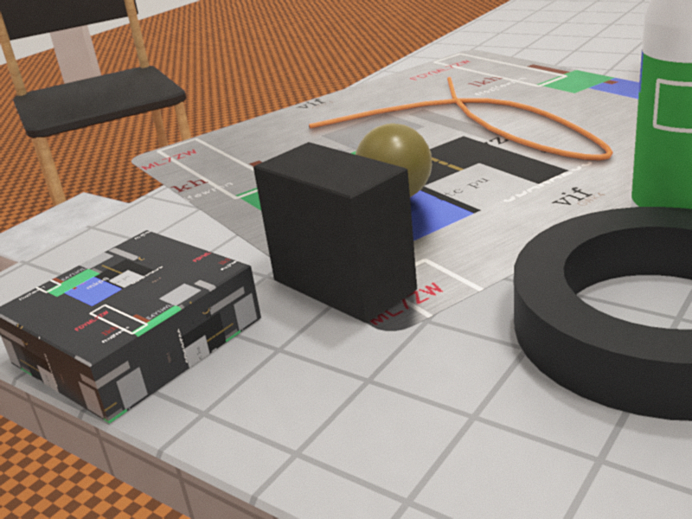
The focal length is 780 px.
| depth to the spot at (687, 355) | 25.3 cm |
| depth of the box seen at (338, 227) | 31.7 cm |
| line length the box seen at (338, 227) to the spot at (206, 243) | 12.4 cm |
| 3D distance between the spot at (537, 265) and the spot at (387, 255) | 6.2 cm |
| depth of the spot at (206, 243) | 41.8 cm |
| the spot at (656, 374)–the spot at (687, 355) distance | 1.1 cm |
